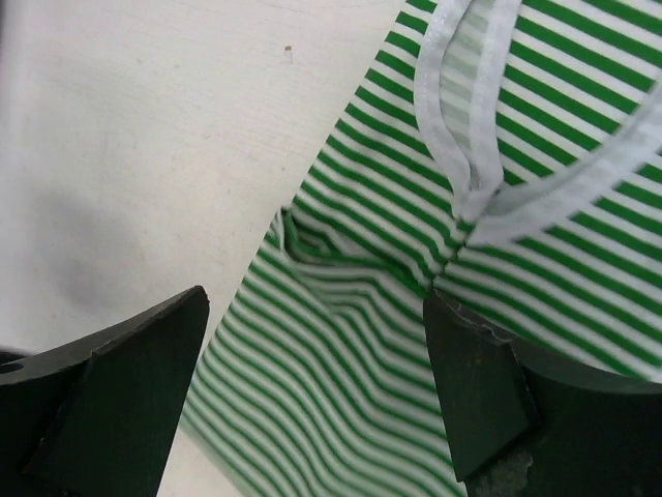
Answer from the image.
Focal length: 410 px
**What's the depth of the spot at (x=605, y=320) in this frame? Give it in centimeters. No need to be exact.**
18 centimeters

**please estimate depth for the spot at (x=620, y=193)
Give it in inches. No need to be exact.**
7 inches

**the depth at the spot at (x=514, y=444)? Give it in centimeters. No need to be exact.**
8 centimeters

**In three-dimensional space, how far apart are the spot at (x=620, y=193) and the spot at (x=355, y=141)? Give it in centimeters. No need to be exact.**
13 centimeters

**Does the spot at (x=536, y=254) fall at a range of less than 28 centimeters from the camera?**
yes

